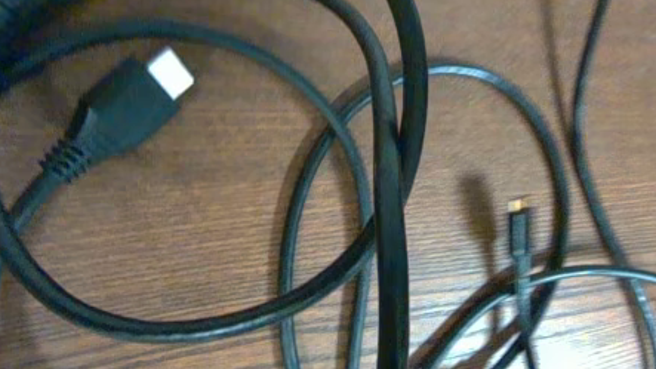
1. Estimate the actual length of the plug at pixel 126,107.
0.051 metres
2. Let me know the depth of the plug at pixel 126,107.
0.147 metres
